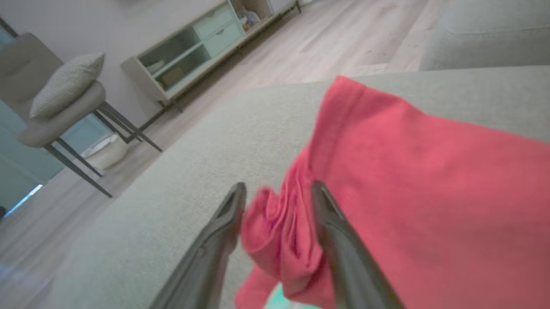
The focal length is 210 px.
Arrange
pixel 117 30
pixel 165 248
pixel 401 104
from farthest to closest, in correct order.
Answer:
pixel 117 30, pixel 165 248, pixel 401 104

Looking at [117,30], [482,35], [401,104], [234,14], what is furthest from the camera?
[234,14]

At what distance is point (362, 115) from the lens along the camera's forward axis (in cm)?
11.3

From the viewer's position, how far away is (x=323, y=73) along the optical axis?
119.4 cm

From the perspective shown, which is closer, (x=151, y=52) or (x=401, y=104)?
(x=401, y=104)

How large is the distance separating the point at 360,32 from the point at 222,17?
3.915 ft

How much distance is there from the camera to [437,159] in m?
0.093

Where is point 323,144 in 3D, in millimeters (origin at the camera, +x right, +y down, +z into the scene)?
(26, -5, 116)

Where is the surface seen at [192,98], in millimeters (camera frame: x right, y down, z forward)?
(-760, -517, 2013)

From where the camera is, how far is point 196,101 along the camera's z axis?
1872 millimetres

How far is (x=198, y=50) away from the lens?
1.899m

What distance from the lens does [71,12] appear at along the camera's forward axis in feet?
4.918

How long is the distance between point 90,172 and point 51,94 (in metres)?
0.992

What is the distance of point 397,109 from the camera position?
4.42 inches

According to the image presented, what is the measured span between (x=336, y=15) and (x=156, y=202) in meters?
2.172

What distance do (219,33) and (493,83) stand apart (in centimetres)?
210.9

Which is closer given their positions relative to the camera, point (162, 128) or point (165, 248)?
point (165, 248)

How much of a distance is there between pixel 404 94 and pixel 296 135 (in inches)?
4.40

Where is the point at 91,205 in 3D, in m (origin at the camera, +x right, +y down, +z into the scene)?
(-1.219, 0.341, 1.367)

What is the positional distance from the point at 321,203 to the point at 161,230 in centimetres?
19.8

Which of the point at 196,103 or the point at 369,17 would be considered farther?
the point at 196,103

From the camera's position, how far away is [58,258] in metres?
1.080

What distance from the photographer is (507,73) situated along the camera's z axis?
177 millimetres
